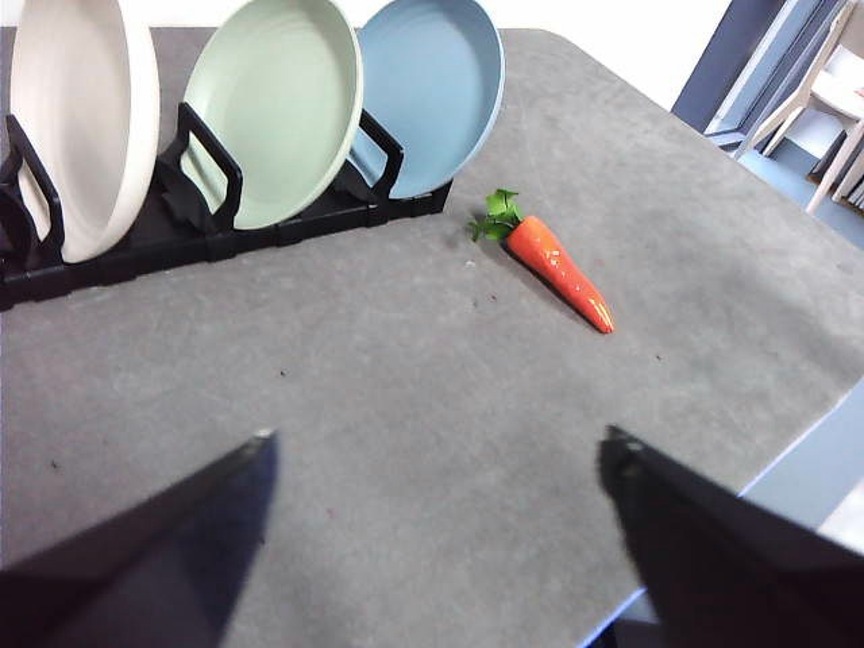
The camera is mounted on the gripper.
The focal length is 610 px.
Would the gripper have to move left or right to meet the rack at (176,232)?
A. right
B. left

B. left

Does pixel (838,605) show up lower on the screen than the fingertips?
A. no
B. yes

B. yes

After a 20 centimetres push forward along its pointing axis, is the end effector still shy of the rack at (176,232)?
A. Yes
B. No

A. Yes

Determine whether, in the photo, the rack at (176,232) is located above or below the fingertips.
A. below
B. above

B. above

